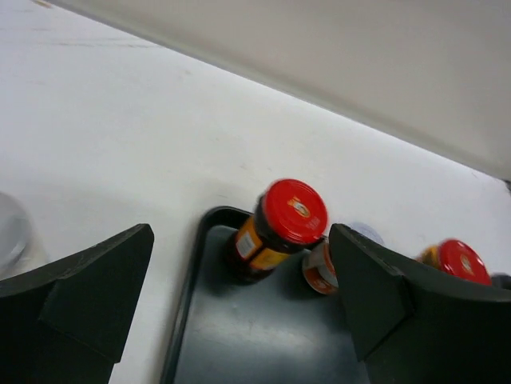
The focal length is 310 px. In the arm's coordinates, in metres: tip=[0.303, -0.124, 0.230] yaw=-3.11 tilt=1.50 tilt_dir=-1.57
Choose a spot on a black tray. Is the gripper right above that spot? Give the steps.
Black tray: at (270, 331)
Spot straight below the gripper: (160, 328)
Gap right in the picture ≈ 0.123 m
Gap up in the picture ≈ 0.006 m
Picture right, in the arm's axes = (cos(yaw), sin(yaw)) = (cos(-3.11), sin(-3.11)) = (-1.000, -0.032)
Picture up, in the arm's axes = (-sin(yaw), cos(yaw)) = (0.032, -1.000)
Move = gap right × picture right + gap up × picture up = 0.123 × (-1.000, -0.032) + 0.006 × (0.032, -1.000) = (-0.123, -0.010) m
Target = tip + move = (0.303, -0.124) + (-0.123, -0.010) = (0.180, -0.134) m
Distance to move = √((-0.123)² + (-0.010)²) = 0.123 m
Lined up (within 0.02 m)? 0.123 ≥ 0.02, so no
